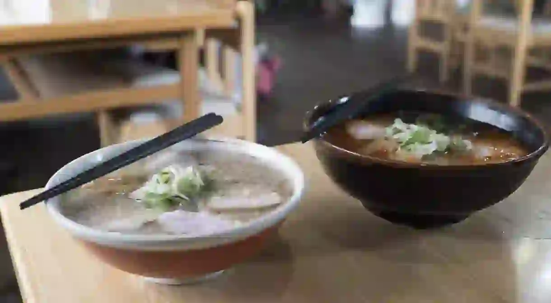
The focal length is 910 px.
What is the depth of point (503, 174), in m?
0.790
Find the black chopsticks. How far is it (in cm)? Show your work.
Location: (130, 157)
Edges: (19, 205), (221, 116)
Size in pixels = √((221 - 19)² + (205 - 116)²) = 221 px
Real size ≈ 19.7 cm
Distance = focal length × real size / size in pixels = 910 × 19.7 / 221 = 81.1 cm
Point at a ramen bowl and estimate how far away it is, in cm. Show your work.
Location: (180, 248)
Edges: (65, 230), (297, 204)
Size in pixels = √((297 - 65)² + (230 - 204)²) = 233 px
Real size ≈ 18.8 cm
Distance = focal length × real size / size in pixels = 910 × 18.8 / 233 = 73.4 cm
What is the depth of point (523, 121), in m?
0.904
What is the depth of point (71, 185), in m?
0.779
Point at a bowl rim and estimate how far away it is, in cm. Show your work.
Location: (186, 240)
Edges: (54, 220), (303, 191)
Size in pixels = √((303 - 54)² + (220 - 191)²) = 251 px
Real size ≈ 20.0 cm
Distance = focal length × real size / size in pixels = 910 × 20.0 / 251 = 72.5 cm
